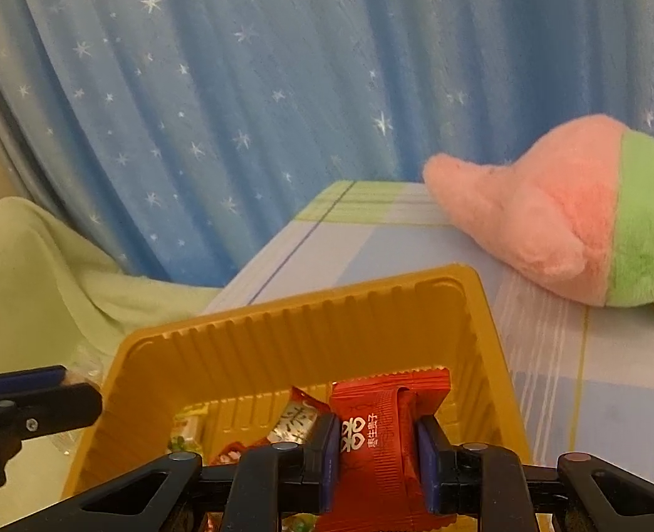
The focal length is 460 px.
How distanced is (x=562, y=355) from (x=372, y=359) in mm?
135

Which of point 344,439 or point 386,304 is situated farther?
point 386,304

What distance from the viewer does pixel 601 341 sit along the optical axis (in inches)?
11.48

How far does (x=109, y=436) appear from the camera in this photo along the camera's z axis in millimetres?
288

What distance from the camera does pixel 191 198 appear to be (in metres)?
0.970

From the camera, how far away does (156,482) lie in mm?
81

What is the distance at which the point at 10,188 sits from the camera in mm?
1142

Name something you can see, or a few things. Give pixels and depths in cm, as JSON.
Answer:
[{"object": "tray", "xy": [292, 319], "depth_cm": 32.0}, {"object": "plush toy", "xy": [649, 238], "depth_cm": 24.3}, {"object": "red snack packet", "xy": [379, 451], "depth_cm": 12.3}]

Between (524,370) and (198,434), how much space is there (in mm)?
240

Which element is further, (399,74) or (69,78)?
(69,78)

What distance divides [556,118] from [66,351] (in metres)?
1.179

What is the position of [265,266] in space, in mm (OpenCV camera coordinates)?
(-66, 0, 500)

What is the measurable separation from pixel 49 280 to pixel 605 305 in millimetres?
1153

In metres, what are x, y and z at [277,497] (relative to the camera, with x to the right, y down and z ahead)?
(-0.009, 0.039, 0.073)

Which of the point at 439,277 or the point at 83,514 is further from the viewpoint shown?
the point at 439,277

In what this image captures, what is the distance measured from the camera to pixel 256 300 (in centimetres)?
45.2

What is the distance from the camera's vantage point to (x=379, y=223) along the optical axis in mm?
507

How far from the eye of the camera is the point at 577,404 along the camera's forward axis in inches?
10.26
